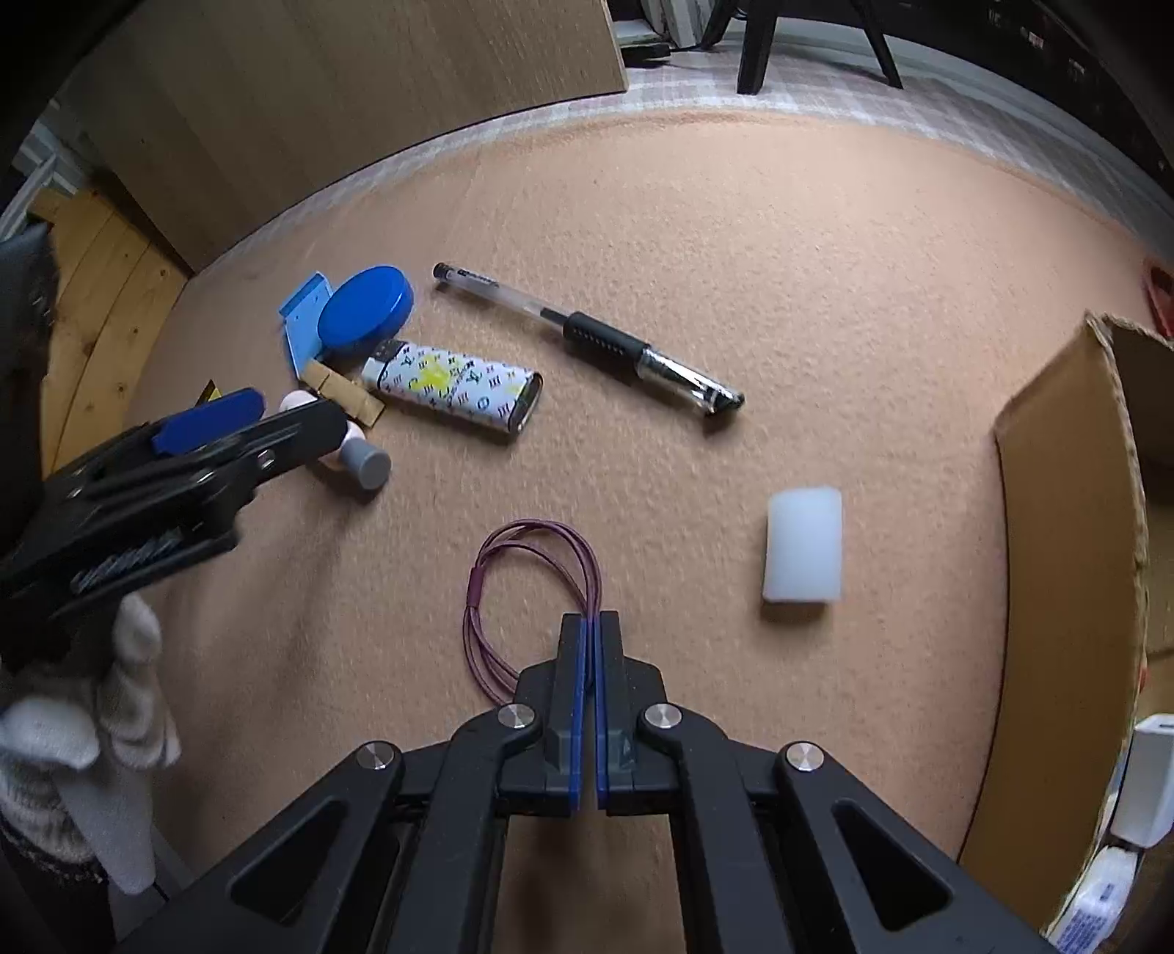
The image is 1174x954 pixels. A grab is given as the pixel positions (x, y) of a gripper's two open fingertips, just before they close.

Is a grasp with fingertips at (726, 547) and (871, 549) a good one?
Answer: Yes

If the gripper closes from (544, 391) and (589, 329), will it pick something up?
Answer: No

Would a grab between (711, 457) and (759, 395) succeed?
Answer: No

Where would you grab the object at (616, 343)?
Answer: [[551, 361], [596, 303]]

